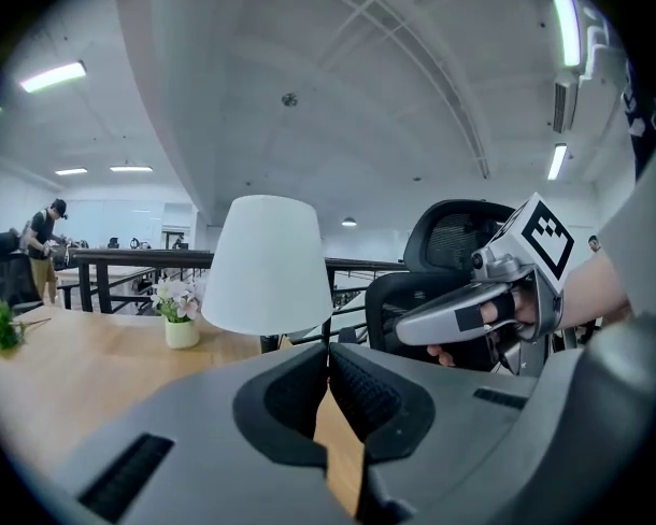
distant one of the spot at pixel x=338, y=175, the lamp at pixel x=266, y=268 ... the spot at pixel x=338, y=175
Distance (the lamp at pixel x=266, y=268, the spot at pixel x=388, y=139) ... 13.3 feet
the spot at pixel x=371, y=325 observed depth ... 1.2 feet
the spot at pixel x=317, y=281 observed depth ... 0.8 feet
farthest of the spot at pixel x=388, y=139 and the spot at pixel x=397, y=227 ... the spot at pixel x=397, y=227
